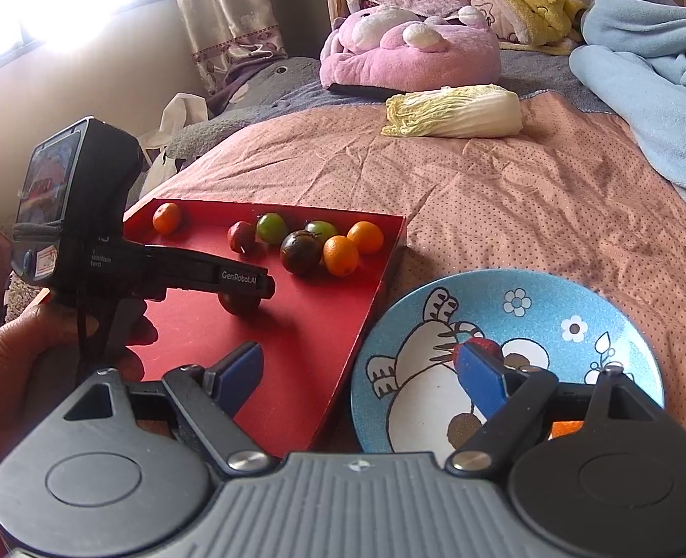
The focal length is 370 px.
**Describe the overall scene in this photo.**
A gripper's jaws reach over a bed, where a shallow tray of small round tomato-like produce sits beside a round plate with a cartoon animal on it. On the left, a hand holds a black handheld device with a screen. A cabbage, a plush toy and blankets lie further back, with a bright window at the upper left.

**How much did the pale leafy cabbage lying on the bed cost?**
I can't tell the cabbage's price from the photo.

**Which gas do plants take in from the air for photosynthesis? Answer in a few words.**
Carbon dioxide

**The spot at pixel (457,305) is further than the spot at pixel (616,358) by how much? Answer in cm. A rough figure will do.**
7cm

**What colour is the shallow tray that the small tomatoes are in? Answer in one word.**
Red

